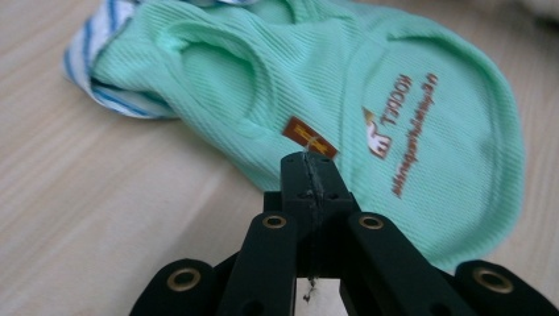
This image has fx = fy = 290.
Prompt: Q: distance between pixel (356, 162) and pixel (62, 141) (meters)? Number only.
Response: 0.155

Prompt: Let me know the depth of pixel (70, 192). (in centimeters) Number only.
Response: 13.6

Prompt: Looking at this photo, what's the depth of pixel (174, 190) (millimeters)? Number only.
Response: 143

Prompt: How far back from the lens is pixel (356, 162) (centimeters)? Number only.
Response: 16.0

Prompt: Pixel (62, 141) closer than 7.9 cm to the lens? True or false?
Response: False

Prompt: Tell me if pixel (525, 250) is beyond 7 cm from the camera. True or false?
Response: True

